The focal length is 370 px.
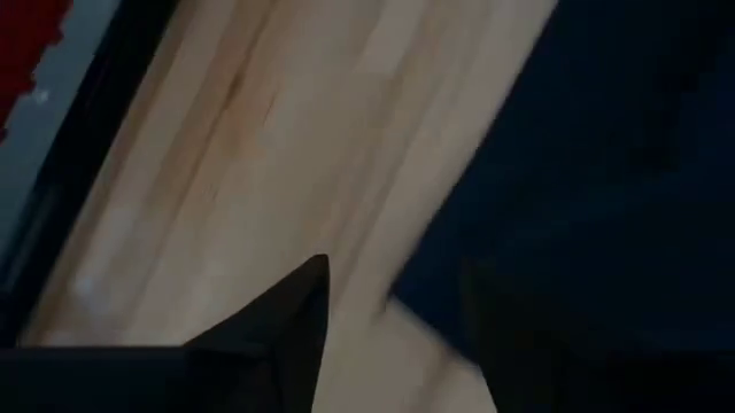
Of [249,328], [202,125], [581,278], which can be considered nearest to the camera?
[249,328]

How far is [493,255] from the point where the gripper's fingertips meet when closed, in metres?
0.099

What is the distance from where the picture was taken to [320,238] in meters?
0.212

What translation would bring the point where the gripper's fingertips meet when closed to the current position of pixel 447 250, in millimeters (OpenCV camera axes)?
(31, 2, 88)

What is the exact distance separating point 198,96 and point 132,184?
7.1 centimetres

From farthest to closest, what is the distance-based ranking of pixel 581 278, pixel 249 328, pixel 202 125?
pixel 202 125, pixel 581 278, pixel 249 328

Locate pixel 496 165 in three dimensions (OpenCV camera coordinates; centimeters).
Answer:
(6.7, -2.4, 19.9)

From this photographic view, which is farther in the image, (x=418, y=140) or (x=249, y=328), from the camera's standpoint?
(x=418, y=140)

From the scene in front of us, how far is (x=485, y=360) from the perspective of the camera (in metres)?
0.089

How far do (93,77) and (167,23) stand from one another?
0.060m

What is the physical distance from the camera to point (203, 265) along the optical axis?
0.223m

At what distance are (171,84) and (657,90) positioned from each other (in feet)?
0.935

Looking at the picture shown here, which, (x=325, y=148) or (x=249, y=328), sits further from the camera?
(x=325, y=148)

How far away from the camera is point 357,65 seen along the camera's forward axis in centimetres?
22.1

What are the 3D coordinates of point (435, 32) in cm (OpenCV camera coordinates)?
(3.8, -10.3, 21.4)

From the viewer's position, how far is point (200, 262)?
224 mm

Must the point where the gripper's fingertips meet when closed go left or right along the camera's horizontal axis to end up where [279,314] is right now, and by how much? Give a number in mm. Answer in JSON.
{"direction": "left", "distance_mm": 27}

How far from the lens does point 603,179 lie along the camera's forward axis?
7.37 inches

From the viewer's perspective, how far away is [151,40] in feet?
0.823

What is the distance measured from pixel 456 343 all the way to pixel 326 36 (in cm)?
19.3

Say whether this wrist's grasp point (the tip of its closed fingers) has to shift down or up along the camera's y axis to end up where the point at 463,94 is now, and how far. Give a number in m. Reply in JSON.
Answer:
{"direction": "up", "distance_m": 0.084}

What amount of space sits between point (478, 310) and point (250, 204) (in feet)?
0.543

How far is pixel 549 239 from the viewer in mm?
188

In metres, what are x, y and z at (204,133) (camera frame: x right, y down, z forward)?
(-0.105, -0.049, 0.235)

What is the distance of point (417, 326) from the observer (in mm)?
196

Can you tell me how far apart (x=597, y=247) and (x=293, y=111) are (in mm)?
182
